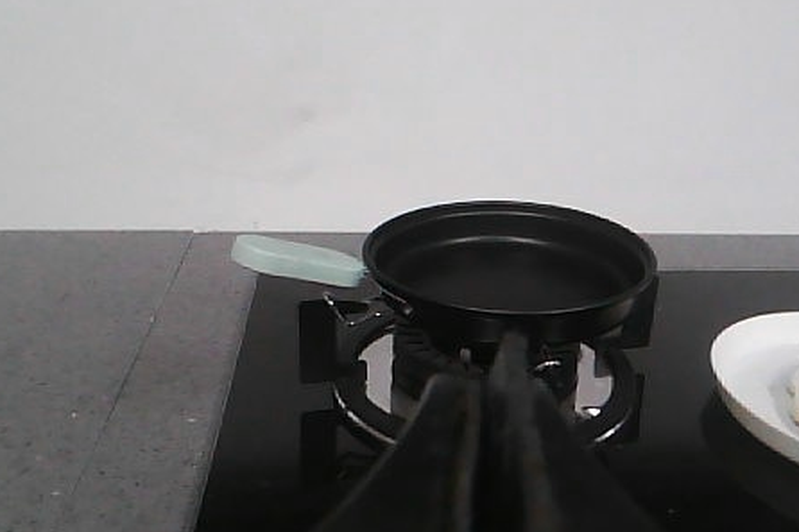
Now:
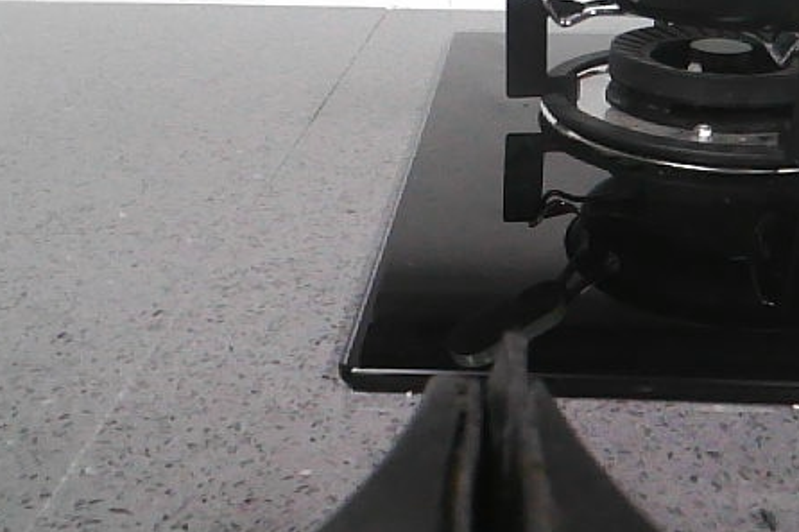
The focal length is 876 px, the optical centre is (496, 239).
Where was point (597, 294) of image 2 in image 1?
out of view
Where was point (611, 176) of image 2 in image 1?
hidden
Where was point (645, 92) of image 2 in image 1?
[423, 380]
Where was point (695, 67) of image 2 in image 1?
[466, 353]
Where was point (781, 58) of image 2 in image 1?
[529, 369]
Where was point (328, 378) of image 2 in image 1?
out of view
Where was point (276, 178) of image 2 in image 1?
[76, 495]
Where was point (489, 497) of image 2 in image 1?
on the gripper
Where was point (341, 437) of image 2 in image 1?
out of view
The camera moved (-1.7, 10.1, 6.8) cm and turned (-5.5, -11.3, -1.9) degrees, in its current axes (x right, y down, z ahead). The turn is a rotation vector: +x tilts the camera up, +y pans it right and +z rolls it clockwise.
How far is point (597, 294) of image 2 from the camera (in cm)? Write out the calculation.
Same point in image 1: out of view, so can't triangulate
Estimated depth ≈ 29.2 cm
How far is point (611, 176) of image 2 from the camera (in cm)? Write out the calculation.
Same point in image 1: hidden, so can't triangulate
Estimated depth ≈ 38.3 cm
